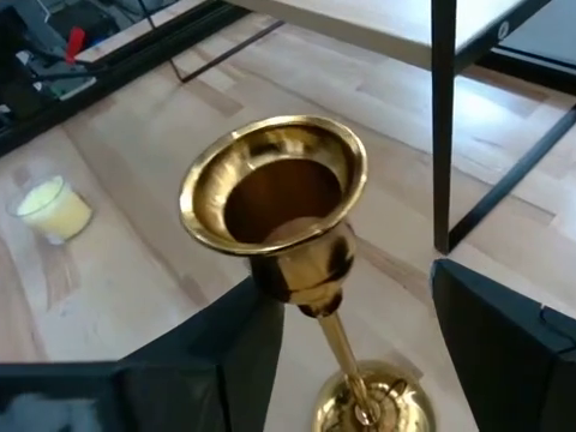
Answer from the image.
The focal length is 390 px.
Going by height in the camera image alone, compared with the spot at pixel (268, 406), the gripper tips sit higher.
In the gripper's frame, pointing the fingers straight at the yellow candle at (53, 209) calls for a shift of 248 mm to the left and 58 mm down.
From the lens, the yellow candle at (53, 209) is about 332 mm away.
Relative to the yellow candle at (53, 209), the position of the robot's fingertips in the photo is lower.
